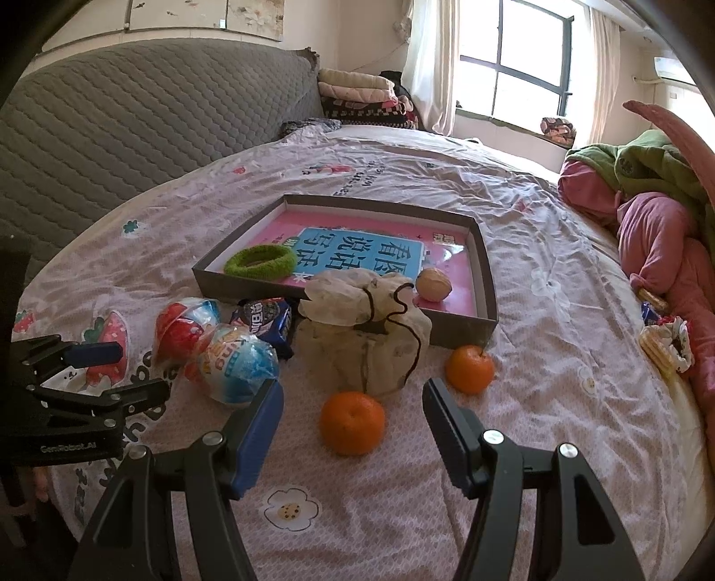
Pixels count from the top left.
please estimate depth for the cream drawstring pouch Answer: 18.1 cm
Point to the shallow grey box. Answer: (487, 286)
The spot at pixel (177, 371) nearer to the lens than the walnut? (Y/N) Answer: Y
